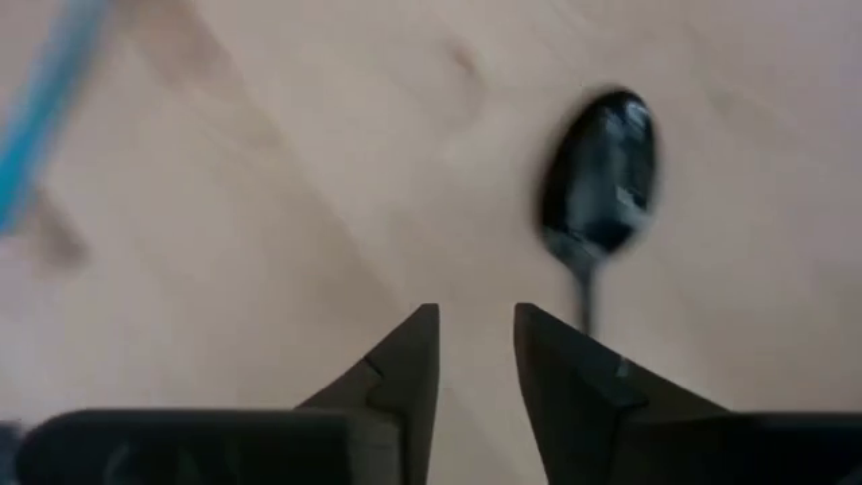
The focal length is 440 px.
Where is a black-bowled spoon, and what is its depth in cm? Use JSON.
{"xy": [600, 177], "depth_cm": 14.7}
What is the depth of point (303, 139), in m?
0.165
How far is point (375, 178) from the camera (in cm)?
16.4
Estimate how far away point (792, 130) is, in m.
0.154
